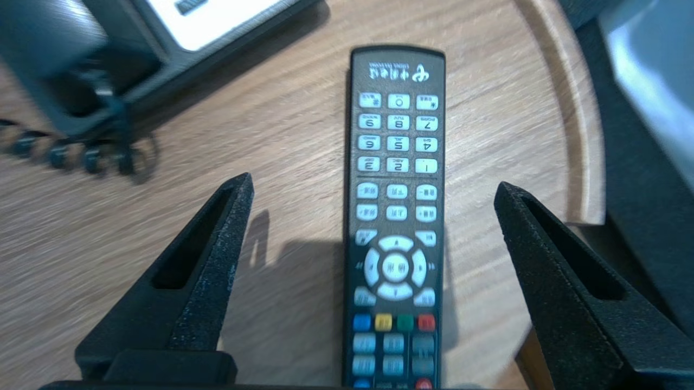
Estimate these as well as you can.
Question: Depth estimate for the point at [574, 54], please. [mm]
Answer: approx. 202 mm

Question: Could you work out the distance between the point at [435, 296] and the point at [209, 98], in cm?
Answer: approx. 16.9 cm

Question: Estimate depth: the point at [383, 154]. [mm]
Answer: approx. 184 mm

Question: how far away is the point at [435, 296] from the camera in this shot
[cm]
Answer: approx. 18.1 cm

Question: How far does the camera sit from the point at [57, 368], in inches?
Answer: approx. 7.5 in

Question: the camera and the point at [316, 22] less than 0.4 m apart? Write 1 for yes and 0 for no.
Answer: 1

